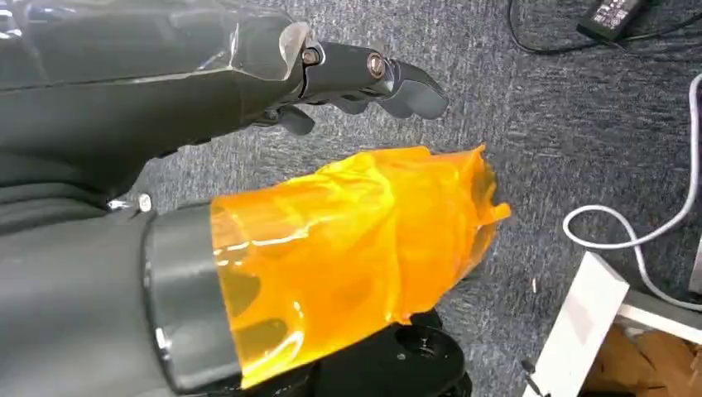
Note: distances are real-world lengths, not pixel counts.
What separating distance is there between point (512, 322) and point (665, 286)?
211 mm

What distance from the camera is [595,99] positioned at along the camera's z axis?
496 millimetres

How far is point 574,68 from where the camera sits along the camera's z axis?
0.502 m

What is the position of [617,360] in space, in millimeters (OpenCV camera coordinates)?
(365, 224, 490)

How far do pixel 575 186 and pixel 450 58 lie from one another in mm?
273

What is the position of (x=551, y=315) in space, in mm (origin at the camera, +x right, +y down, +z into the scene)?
(303, 179, 547)

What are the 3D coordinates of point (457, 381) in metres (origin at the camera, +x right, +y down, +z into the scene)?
(0.065, 0.117, 0.227)

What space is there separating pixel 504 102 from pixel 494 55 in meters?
0.073

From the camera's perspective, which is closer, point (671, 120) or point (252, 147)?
point (671, 120)

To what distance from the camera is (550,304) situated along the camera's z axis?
0.546 m

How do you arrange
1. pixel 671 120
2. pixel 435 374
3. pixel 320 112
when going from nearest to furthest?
1. pixel 435 374
2. pixel 671 120
3. pixel 320 112

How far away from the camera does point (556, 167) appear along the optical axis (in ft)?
1.717

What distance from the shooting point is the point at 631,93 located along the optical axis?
48.0 cm

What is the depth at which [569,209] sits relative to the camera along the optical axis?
0.523 meters

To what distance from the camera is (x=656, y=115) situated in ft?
1.546

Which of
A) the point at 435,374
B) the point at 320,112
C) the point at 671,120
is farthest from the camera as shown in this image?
the point at 320,112

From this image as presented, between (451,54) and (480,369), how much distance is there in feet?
1.722

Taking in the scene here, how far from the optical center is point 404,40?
588mm

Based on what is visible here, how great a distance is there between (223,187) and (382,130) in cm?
37.1

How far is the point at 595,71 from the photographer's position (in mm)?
493

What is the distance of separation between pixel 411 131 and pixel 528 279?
0.995ft

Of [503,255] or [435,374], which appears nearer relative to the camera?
[435,374]
